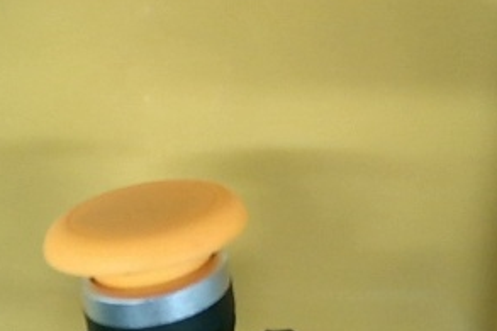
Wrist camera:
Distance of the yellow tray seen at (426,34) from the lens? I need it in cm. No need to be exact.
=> 18 centimetres.
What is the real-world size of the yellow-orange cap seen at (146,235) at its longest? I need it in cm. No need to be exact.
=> 4 centimetres.
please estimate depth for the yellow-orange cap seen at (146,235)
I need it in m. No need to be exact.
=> 0.12 metres.
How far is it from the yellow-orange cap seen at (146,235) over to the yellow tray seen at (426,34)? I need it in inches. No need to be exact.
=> 4 inches.
